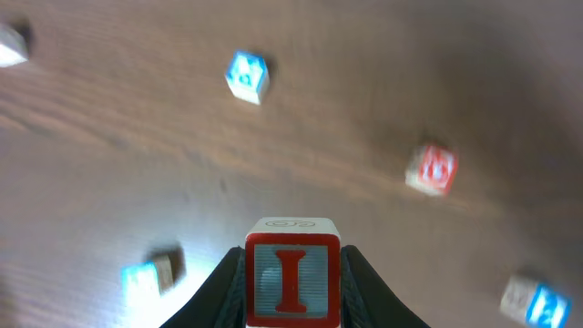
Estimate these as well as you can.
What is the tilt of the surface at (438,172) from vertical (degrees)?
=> 89
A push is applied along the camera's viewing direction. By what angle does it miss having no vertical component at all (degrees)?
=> 82
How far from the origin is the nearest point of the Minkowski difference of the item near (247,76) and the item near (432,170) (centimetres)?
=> 15.3
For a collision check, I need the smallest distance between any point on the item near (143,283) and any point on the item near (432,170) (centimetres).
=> 23.5
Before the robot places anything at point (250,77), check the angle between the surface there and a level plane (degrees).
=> 0
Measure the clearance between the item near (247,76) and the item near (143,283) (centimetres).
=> 16.6
